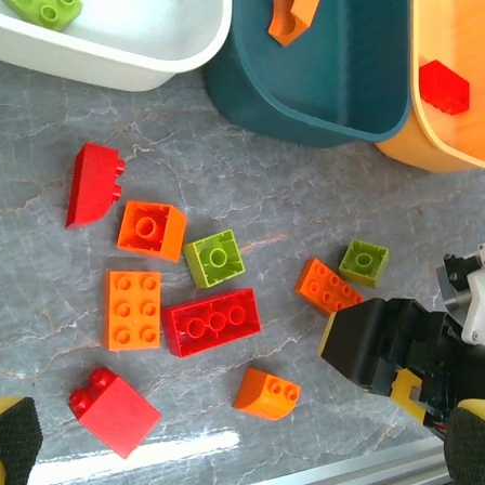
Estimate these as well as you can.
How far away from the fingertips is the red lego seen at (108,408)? Approximately 17.0 centimetres
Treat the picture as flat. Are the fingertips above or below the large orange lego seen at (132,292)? Below
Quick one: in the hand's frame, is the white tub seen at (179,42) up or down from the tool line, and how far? Up: 8.0 centimetres
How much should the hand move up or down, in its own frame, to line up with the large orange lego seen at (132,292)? Down: 5.9 centimetres
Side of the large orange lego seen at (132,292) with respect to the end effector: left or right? Left
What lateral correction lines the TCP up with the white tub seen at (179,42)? Left: 4.5 centimetres
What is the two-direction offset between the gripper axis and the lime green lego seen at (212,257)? Left: 2.2 centimetres, down: 5.6 centimetres
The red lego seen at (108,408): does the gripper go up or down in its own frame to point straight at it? Down
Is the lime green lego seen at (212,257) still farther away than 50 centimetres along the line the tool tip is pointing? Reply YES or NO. NO
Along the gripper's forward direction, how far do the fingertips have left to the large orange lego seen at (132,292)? Approximately 15.6 centimetres
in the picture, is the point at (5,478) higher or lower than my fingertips Lower
